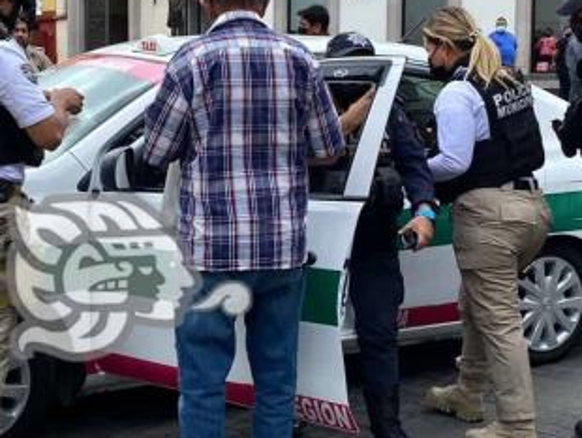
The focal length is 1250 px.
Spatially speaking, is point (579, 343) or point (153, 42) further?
point (579, 343)

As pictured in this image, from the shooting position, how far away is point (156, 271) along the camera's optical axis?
4.72 m

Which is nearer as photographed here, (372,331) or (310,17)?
(372,331)

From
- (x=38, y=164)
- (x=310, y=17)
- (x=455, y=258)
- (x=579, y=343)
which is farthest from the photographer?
(x=310, y=17)

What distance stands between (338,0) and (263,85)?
3144cm

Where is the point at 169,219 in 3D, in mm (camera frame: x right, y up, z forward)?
(-441, 0, 4544)

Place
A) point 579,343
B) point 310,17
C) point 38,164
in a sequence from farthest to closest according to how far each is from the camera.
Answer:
point 310,17, point 579,343, point 38,164

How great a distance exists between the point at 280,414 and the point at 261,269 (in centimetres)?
55

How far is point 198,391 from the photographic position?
13.9 feet

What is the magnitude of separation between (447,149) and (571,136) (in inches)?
30.8

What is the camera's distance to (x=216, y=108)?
13.5 ft

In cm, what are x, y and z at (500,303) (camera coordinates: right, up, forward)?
(86, -35, 520)

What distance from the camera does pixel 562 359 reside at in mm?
6854

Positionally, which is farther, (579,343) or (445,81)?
(579,343)

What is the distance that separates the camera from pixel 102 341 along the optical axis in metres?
4.90

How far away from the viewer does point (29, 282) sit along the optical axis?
4615 mm

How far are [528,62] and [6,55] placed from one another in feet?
94.4

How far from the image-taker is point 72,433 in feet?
18.2

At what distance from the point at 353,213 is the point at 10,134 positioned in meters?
1.30

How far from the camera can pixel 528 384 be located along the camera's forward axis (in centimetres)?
529

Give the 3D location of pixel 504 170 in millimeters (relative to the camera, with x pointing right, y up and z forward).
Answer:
(881, 203, 5215)

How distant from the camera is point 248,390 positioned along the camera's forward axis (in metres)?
4.56

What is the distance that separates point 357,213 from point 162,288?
2.58 feet
